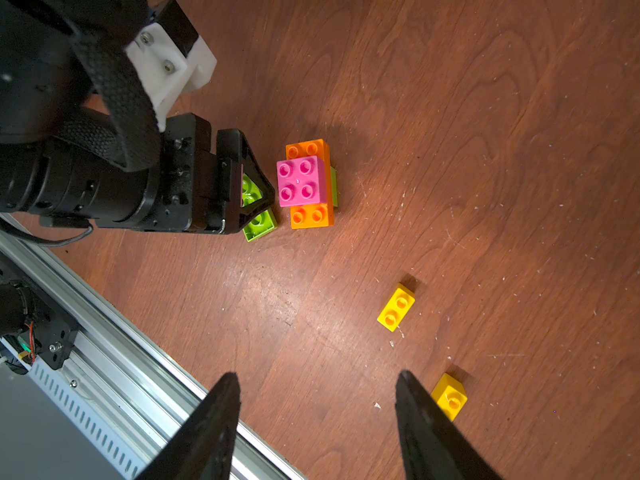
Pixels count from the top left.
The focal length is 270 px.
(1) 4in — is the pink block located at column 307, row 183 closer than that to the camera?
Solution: no
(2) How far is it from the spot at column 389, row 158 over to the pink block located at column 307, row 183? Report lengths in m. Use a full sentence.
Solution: Going straight from the spot at column 389, row 158 to the pink block located at column 307, row 183 covers 0.081m.
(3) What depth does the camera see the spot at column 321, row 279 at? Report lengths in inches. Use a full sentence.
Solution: From where the picture was taken, the spot at column 321, row 279 is about 9.9in away.
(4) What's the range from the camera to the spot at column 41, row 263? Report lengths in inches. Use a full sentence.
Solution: Seen from the camera, the spot at column 41, row 263 lies at a depth of 14.6in.
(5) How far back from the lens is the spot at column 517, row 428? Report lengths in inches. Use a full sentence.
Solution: From where the picture was taken, the spot at column 517, row 428 is about 8.4in away.
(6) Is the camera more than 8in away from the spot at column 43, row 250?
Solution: yes
